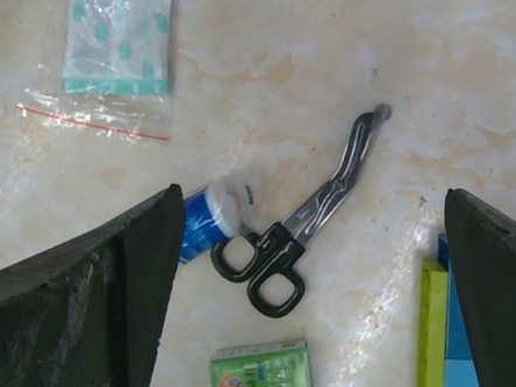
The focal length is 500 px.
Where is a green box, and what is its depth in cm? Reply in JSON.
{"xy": [259, 373], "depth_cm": 29.4}
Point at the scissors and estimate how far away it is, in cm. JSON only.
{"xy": [280, 245], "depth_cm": 30.8}
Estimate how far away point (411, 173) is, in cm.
31.2
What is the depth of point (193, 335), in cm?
31.2
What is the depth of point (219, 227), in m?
0.281
